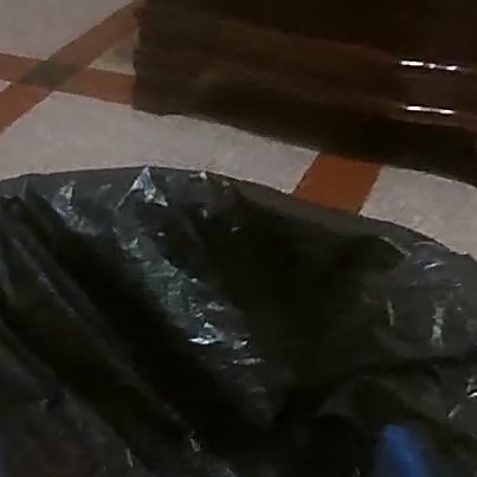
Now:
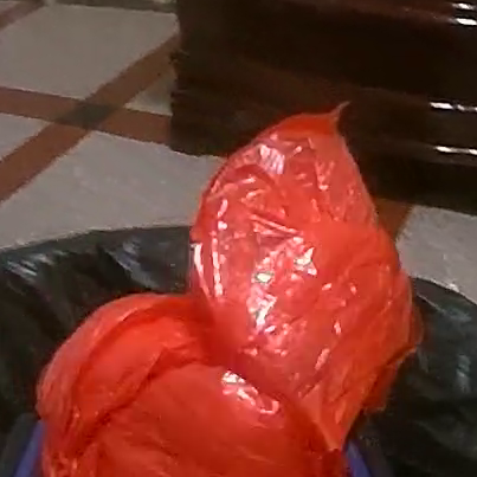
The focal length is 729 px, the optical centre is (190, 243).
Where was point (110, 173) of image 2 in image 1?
[72, 132]
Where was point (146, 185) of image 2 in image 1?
[109, 144]
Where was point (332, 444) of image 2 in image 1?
moved
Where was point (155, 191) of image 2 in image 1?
[118, 149]
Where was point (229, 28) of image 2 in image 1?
out of view
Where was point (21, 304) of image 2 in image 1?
out of view
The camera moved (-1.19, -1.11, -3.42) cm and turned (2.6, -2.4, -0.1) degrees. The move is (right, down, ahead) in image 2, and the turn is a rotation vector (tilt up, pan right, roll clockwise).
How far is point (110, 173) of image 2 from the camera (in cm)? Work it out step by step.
Match in image 1: (72, 132)
Lens distortion: small
With the camera's turn undone = (72, 132) rotated by (-2.6, 2.4, 0.1) degrees = (104, 166)
Disparity in y = 166 - 173 = -7 px, too small to triangulate
Depth by eye ~ 143.4 cm
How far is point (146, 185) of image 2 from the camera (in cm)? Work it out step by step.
Match in image 1: (109, 144)
Lens distortion: small
With the camera's turn undone = (109, 144) rotated by (-2.6, 2.4, 0.1) degrees = (140, 178)
Disparity in y = 178 - 185 = -7 px, too small to triangulate
Depth by eye ~ 138.8 cm
